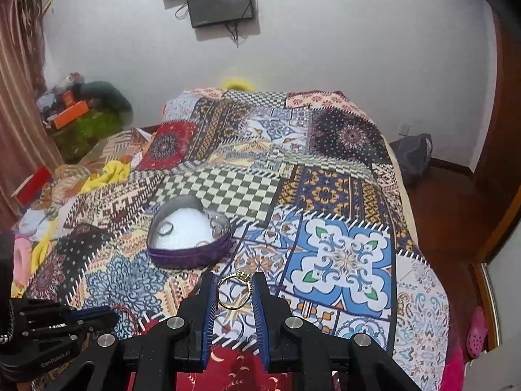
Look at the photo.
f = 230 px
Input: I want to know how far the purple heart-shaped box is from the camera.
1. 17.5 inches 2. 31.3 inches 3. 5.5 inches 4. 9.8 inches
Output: 4
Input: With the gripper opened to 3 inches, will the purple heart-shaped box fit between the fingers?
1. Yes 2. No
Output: 2
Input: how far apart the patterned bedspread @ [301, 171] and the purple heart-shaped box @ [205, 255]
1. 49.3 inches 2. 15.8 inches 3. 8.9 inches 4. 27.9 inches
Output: 3
